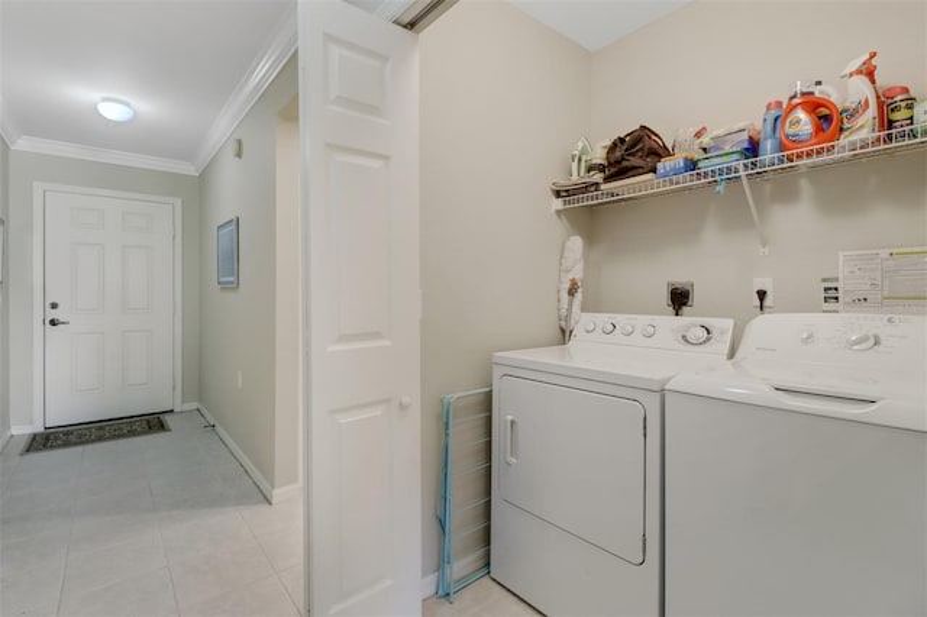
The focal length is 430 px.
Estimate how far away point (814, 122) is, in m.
1.443
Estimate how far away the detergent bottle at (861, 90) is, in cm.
135.8
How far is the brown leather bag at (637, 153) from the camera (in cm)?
186.9
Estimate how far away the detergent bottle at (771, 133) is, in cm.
153.7
